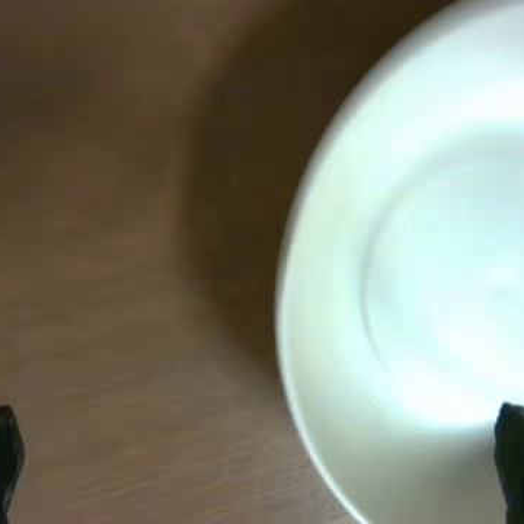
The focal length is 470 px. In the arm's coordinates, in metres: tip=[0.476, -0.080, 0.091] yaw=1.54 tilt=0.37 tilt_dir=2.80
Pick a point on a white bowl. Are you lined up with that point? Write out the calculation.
White bowl: pixel (508, 187)
Spot straight below the gripper: (220, 330)
Offset right in the image ≈ 0.119 m
Offset up in the image ≈ 0.059 m
Image right, in the arm's axes = (cos(yaw), sin(yaw)) = (cos(1.54), sin(1.54)) = (0.031, 1.000)
Image up, in the arm's axes = (-sin(yaw), cos(yaw)) = (-1.000, 0.031)
Move = offset right * image right + offset up * image up = 0.119 * (0.031, 1.000) + 0.059 * (-1.000, 0.031) = (-0.055, 0.121) m
Target = tip + move = (0.476, -0.080) + (-0.055, 0.121) = (0.421, 0.041) m
Distance to move = sqrt((-0.055)^2 + 0.121^2) = 0.133 m
Lined up (within 0.02 m)? 0.133 >= 0.02, so no
